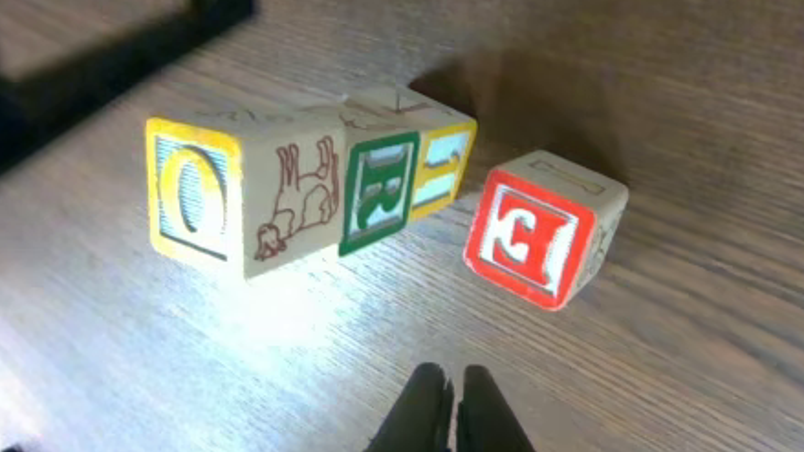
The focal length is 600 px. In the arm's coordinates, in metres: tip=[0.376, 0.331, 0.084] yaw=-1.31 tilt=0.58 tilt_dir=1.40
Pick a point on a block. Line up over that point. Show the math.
Block: at (554, 204)
Where the gripper would land: (574, 277)
Offset right in the image: about -0.007 m
Offset up in the image: about 0.018 m
Image right, in the arm's axes = (cos(yaw), sin(yaw)) = (cos(-1.31), sin(-1.31)) = (0.258, -0.966)
Image up, in the arm's axes = (-sin(yaw), cos(yaw)) = (0.966, 0.258)
Move = offset right * image right + offset up * image up = -0.007 * (0.258, -0.966) + 0.018 * (0.966, 0.258) = (0.016, 0.011) m
New position = tip + move = (0.376, 0.331) + (0.016, 0.011) = (0.392, 0.342) m
Length of the move = sqrt(0.016^2 + 0.011^2) = 0.019 m
Already lined up (within 0.02 m)? 0.019 < 0.02, so yes
